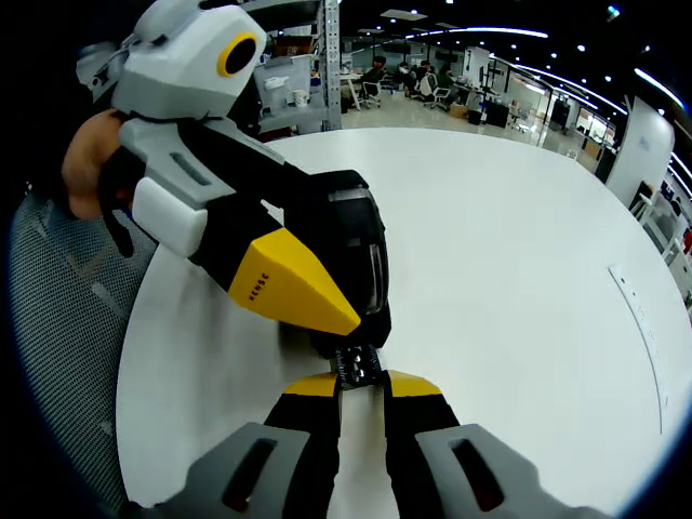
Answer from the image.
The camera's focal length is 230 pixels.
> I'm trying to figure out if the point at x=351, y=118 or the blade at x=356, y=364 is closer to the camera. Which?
blade at x=356, y=364
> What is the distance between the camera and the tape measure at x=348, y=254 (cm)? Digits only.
9.3
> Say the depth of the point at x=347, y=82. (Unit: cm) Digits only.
341.1
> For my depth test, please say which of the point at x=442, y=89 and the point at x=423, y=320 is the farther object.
point at x=442, y=89
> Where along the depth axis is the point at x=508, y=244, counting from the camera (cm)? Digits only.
19.1
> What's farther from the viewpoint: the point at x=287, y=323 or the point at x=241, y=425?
point at x=287, y=323
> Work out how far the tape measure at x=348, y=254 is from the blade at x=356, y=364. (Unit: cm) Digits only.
6.2
